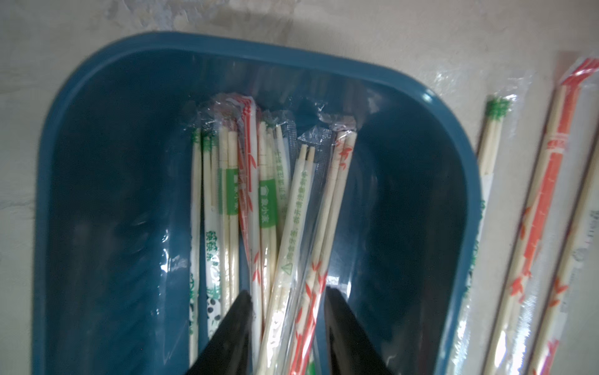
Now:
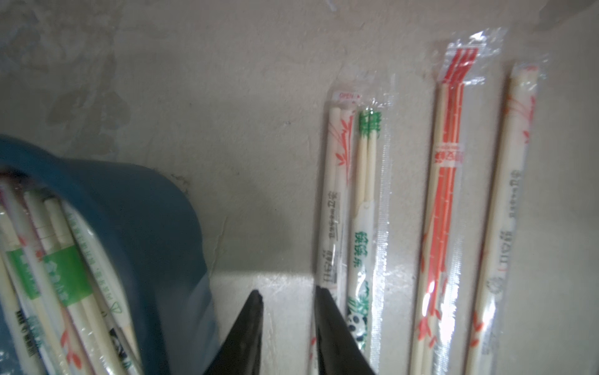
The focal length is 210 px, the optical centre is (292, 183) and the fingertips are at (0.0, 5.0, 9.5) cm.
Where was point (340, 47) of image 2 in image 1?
[483, 45]
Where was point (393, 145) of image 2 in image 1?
[512, 131]
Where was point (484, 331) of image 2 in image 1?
[565, 293]
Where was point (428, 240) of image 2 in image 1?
[531, 212]
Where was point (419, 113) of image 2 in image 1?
[536, 107]
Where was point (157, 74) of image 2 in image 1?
[326, 44]
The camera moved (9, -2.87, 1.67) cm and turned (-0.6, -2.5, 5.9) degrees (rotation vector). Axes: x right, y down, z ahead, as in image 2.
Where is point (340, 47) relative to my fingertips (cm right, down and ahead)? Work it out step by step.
In image 1: (483, 45)
Lens distortion: small
With the camera's turn undone = (483, 45) rotated by (0.6, 2.5, -5.9) degrees = (486, 16)
Parallax in x = 486 - 340 = 146 px
Pixels from centre = 486 - 292 = 194 px
Depth = (focal length * move right - pixels from centre * move ahead) / parallax = (210 * 9 - 194 * 1.67) / 146 = (1890 - 323.98) / 146 = 1566.02 / 146 = 10.7 cm
Right of the camera ≈ 2.5 cm
Down from the camera ≈ -6.4 cm
Offset = (right, down, depth) - fingertips = (2.5, -6.4, 10.7) - (0.0, 5.0, 9.5) = (2.5, -11.4, 1.2) cm
Between the fingers? no
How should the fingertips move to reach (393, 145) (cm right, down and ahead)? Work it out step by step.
In image 1: (512, 131)
Lens distortion: small
With the camera's turn undone = (512, 131) rotated by (0.6, 2.5, -5.9) degrees = (526, 102)
Parallax in x = 526 - 393 = 133 px
Pixels from centre = 526 - 292 = 234 px
Depth = (focal length * move right - pixels from centre * move ahead) / parallax = (210 * 9 - 234 * 1.67) / 133 = (1890 - 390.78) / 133 = 1499.22 / 133 = 11.3 cm
Right of the camera = (x - centre x) * depth / focal length = (393 - 292) * 11.3 / 210 = 5.4 cm
Down from the camera = (y - centre y) * depth / focal length = (145 - 183) * 11.3 / 210 = -2.0 cm
Offset = (right, down, depth) - fingertips = (5.4, -2.0, 11.3) - (0.0, 5.0, 9.5) = (5.4, -7.0, 1.8) cm
Between the fingers? no
